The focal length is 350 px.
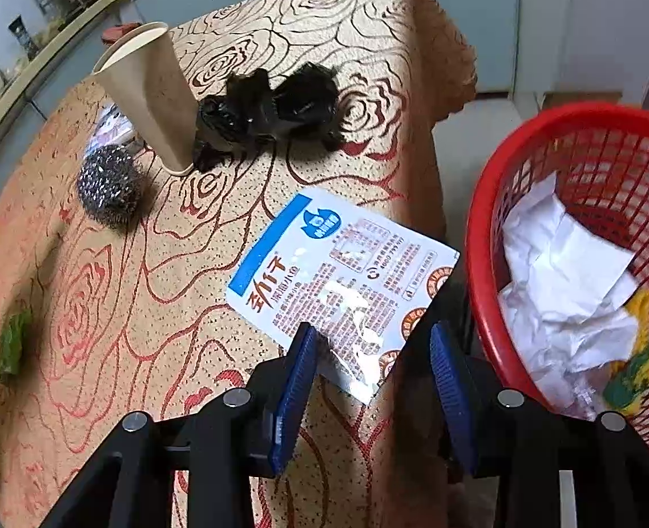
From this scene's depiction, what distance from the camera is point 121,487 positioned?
0.052m

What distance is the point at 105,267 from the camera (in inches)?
7.68

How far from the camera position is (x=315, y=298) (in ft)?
0.452

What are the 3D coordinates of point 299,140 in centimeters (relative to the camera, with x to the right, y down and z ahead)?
(-1.5, -6.7, 18.4)

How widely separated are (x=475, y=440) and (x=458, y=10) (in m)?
1.049

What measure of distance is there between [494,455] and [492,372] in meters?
0.029

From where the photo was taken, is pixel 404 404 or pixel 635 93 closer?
pixel 404 404

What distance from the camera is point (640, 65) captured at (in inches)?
19.51

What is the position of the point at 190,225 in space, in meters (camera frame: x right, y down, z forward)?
(-0.074, -0.020, 0.183)

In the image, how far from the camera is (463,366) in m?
0.091

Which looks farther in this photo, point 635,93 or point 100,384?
point 635,93

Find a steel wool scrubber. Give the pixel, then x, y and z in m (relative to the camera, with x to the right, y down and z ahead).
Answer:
[109, 186], at (-0.128, -0.042, 0.175)

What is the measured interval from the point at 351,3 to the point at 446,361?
32.5 cm

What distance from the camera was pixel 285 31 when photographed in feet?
0.878

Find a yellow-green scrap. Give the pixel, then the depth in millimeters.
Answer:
(637, 363), 154 millimeters

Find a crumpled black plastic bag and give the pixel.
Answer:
[269, 106]

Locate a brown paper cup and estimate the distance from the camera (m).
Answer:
[149, 95], 0.162 m

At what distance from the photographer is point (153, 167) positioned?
0.225 metres

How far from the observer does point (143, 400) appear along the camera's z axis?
0.472ft

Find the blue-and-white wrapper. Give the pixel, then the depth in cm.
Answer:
(341, 280), 13.8 cm

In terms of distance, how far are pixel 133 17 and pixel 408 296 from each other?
1.198 metres

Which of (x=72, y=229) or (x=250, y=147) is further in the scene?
(x=72, y=229)
